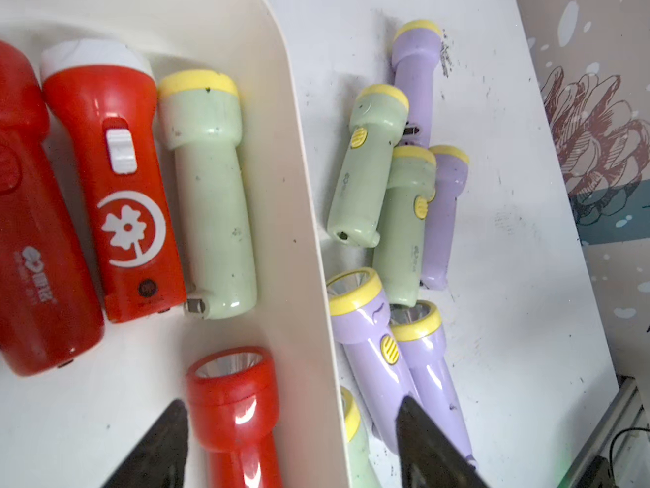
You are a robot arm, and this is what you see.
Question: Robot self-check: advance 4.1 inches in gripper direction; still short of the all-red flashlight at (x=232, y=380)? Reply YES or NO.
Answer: NO

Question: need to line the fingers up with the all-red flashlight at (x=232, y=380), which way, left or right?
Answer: It's left for the all-red flashlight at (x=232, y=380).

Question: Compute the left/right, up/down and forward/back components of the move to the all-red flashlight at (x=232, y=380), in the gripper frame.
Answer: Shift 1.1 inches to the left, 1.7 inches down and 1.7 inches forward.

